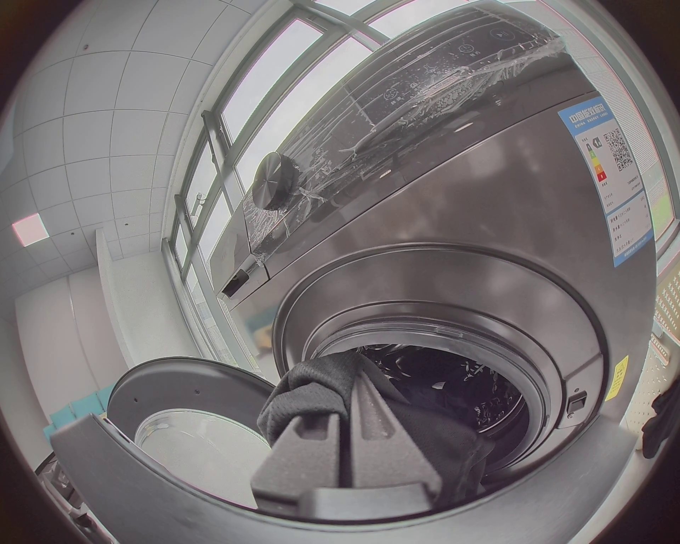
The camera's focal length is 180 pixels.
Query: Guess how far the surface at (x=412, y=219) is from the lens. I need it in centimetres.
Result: The z-distance from the camera to the surface at (x=412, y=219) is 12.2cm.
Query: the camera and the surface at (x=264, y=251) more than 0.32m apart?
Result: No.
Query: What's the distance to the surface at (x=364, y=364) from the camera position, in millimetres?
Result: The surface at (x=364, y=364) has a depth from the camera of 85mm.
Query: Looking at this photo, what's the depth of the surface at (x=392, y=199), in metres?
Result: From where the picture was taken, the surface at (x=392, y=199) is about 0.124m away.
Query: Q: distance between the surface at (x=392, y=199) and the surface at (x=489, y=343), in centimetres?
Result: The surface at (x=392, y=199) and the surface at (x=489, y=343) sit about 13.6cm from each other.
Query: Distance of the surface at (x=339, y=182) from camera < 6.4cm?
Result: No.
